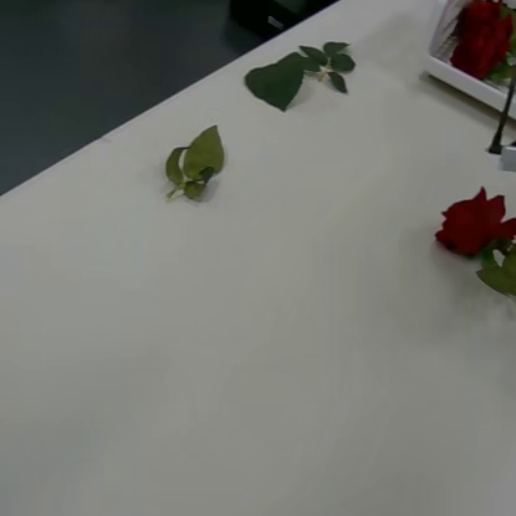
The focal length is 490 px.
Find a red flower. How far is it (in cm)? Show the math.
Position in the image: (478, 223)
Opposite edges: (462, 202), (487, 245)
Size in pixels = sqrt((487 - 462)^2 + (245 - 202)^2) = 50 px
Real size: about 5.7 cm
Depth = focal length * real size / size in pixels = 490 * 5.7 / 50 = 55.9 cm
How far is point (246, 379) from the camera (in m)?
0.427
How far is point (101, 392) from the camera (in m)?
0.390
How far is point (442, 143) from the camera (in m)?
0.715
